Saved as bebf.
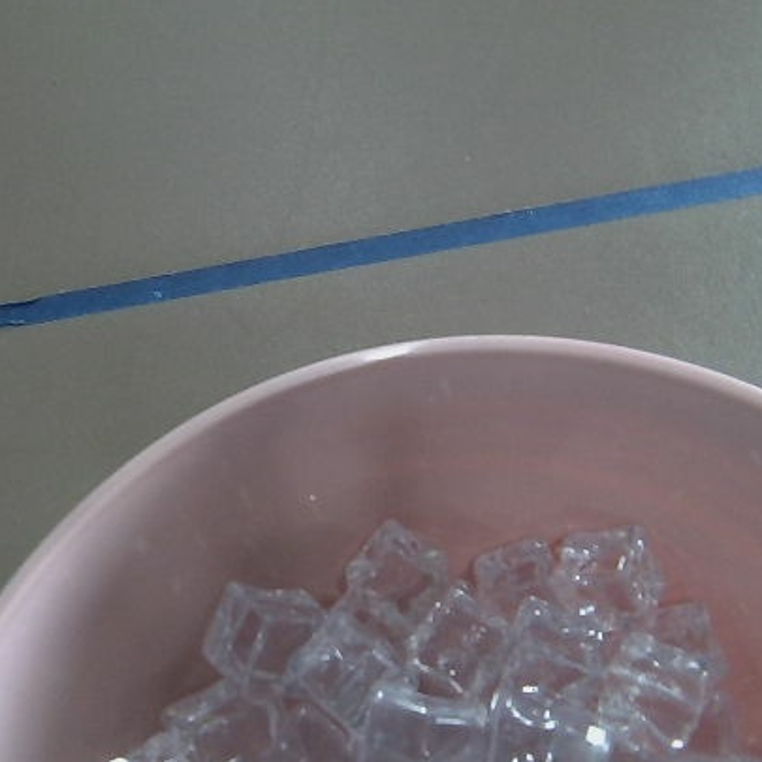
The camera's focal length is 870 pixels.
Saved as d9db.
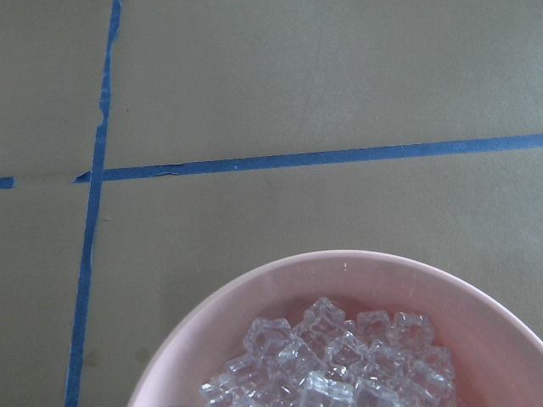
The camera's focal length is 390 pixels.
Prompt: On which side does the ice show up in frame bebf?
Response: Left.

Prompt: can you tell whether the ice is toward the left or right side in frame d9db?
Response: Right.

